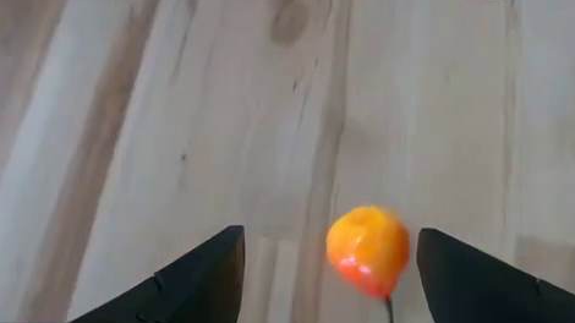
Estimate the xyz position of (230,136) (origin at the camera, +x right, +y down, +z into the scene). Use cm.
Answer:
(-2.6, -1.1, 18.1)

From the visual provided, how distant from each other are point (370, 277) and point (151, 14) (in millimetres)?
161

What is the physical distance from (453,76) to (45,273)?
0.204 meters

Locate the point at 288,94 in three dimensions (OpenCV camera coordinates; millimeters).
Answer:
(0, -31, 189)

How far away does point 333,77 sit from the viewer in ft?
0.635

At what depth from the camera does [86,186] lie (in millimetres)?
170

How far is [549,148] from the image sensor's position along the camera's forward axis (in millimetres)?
187

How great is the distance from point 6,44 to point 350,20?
0.545ft

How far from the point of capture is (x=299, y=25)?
0.202 m

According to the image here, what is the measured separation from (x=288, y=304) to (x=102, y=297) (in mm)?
74

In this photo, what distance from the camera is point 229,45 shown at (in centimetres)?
19.6

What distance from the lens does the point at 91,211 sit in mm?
167

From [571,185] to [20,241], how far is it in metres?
0.245

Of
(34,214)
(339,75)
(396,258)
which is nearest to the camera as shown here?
(396,258)

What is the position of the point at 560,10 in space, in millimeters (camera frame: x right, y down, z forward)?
(149, -82, 215)

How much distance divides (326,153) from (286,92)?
35mm

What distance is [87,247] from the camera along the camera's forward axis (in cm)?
16.2

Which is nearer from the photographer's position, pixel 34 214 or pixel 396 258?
pixel 396 258

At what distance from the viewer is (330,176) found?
6.96 inches

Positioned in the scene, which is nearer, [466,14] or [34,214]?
[34,214]

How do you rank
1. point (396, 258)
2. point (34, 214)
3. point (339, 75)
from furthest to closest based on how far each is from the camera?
point (339, 75), point (34, 214), point (396, 258)

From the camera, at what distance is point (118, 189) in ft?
0.560
